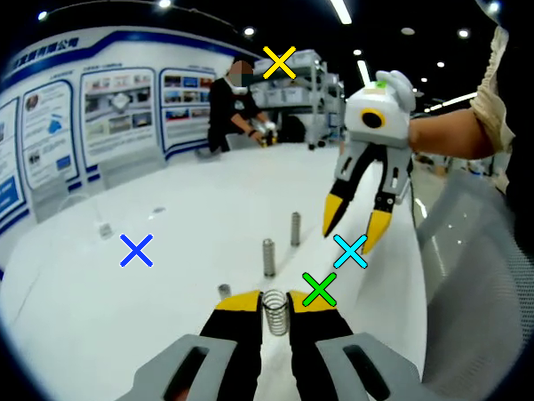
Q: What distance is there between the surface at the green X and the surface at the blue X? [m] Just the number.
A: 0.324
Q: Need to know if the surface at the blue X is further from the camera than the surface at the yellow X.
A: No
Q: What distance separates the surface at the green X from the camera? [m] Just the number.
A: 0.214
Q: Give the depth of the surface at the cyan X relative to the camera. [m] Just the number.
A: 0.279
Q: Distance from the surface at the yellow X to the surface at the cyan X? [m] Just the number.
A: 2.730
